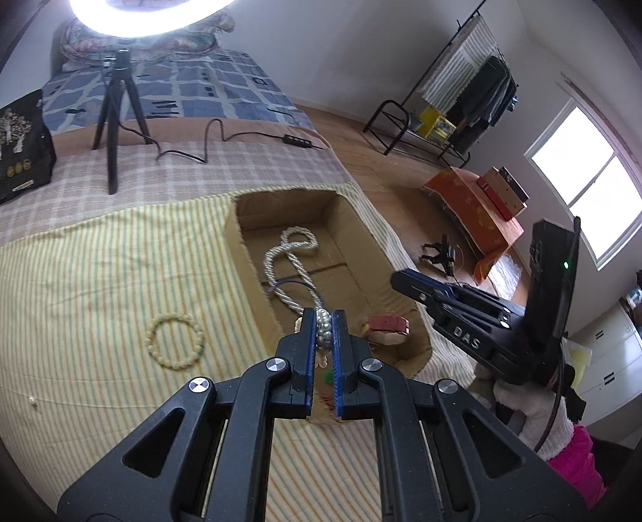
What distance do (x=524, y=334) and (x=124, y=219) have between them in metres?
0.406

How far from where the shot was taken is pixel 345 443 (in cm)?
20.9

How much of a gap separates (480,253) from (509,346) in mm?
1612

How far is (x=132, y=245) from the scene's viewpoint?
8.82 inches

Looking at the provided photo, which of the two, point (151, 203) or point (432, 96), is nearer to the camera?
point (151, 203)

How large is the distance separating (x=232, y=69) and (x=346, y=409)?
1.139m

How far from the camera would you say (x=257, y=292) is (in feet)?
0.721

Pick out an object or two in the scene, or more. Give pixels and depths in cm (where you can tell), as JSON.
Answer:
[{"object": "thin blue cord", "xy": [289, 280]}, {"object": "cream bead bracelet", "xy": [175, 341]}, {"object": "ring-light tripod", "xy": [114, 121]}, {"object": "open cardboard box", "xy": [249, 277], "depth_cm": 22.9}, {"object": "twisted pearl necklace", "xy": [289, 257]}]

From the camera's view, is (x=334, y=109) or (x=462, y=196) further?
(x=334, y=109)

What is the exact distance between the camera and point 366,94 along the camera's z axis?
5.708 feet

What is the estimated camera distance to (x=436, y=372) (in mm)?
317

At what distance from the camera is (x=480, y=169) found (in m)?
2.448

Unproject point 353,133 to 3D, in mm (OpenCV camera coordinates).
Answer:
(241, -902, 1702)

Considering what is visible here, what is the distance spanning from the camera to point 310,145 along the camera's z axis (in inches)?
20.96

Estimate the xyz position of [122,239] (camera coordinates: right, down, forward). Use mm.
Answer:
(-233, -17, 220)

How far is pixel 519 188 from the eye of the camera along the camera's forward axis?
1.359 m

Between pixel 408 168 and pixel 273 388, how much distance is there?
1.991m

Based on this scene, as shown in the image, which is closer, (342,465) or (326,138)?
(342,465)
